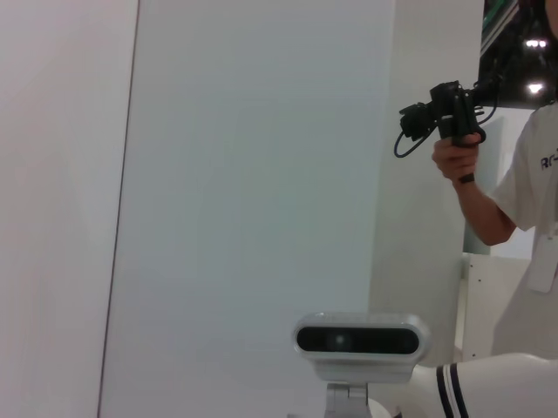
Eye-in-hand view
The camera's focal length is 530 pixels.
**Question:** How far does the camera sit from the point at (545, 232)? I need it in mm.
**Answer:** 1007 millimeters

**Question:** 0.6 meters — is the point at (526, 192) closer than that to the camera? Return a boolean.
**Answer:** False

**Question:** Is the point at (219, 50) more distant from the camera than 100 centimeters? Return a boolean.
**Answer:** False

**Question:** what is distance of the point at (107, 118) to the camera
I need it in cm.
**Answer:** 76.4 centimeters

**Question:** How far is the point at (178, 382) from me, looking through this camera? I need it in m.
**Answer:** 0.822 meters

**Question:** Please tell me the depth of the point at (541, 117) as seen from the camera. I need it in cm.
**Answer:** 106.6 centimeters

